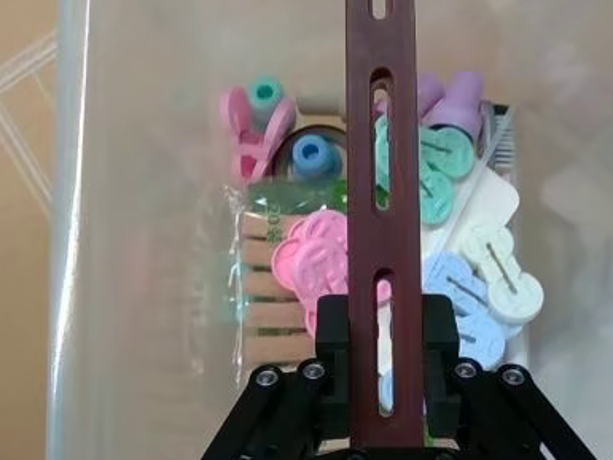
Q: The point at (3, 124) is how far from the camera? [centimeters]
A: 47
Q: How far from the camera would you say the point at (43, 187) is? [centimeters]
A: 47
Q: How far away does the point at (11, 109) sit from the point where this was shot? [centimeters]
A: 47
Q: Compute the depth of the point at (7, 408) in camera coordinates. [centimeters]
A: 46
Q: The point at (21, 67) is less than 70 cm from camera, true?
A: Yes.
